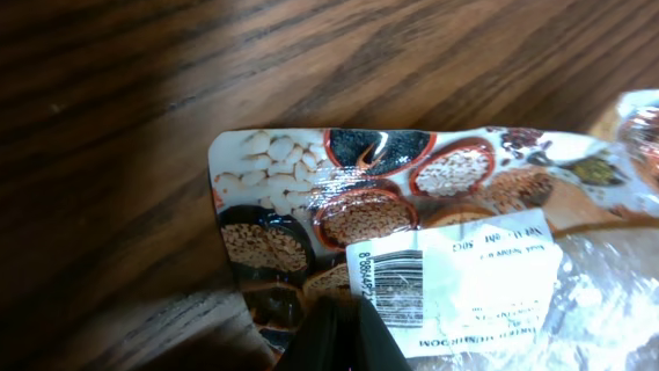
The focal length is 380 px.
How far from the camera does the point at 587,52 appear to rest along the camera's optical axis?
0.376ft

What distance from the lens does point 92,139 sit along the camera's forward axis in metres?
0.065

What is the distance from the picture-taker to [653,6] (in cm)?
12.1

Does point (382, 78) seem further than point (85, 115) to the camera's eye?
Yes

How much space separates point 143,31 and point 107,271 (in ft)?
0.151

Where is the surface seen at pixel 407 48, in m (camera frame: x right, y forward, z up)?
(0.018, 0.085, 0.031)

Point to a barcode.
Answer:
[393,285]

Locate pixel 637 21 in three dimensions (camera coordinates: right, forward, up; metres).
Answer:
(0.103, 0.120, 0.055)

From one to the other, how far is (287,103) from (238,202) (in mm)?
23

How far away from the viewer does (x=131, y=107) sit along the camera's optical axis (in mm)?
66

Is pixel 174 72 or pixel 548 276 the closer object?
pixel 174 72

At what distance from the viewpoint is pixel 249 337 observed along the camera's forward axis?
10.0 cm

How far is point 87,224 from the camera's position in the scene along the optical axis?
0.070m

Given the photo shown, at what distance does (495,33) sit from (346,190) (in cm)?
5.7

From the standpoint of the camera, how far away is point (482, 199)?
0.092m

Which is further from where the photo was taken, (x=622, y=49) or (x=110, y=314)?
(x=622, y=49)

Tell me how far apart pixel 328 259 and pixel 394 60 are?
48 mm

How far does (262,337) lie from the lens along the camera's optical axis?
10.0 centimetres
